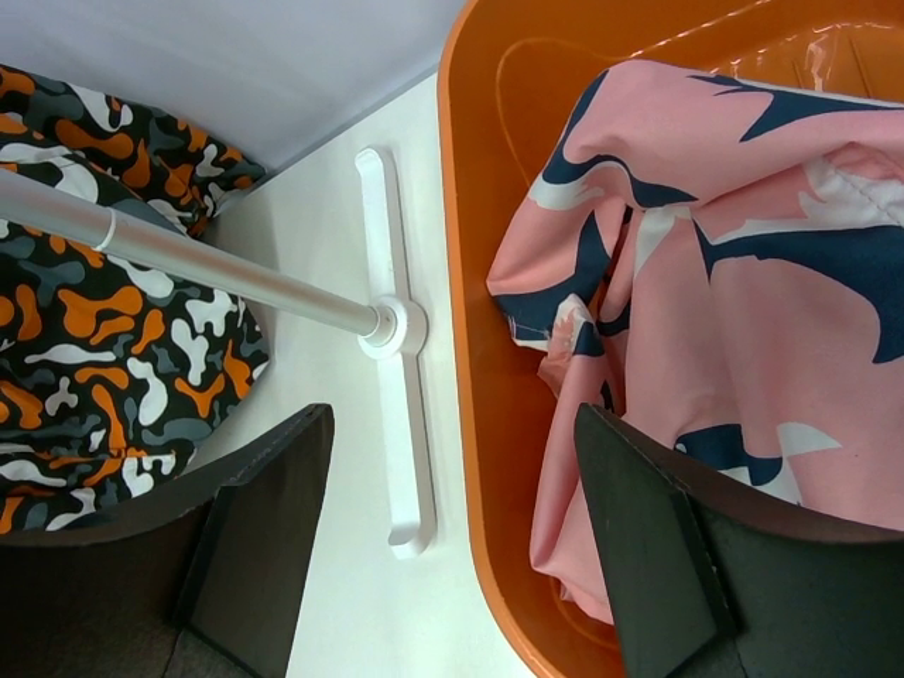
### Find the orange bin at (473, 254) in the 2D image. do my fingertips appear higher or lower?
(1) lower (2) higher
1

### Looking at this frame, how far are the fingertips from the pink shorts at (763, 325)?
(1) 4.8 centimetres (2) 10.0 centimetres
2

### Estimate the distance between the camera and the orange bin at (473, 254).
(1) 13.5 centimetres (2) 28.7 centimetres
2

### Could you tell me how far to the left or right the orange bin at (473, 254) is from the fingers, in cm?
right: 1.1 centimetres

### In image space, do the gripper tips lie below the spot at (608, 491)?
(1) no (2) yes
1

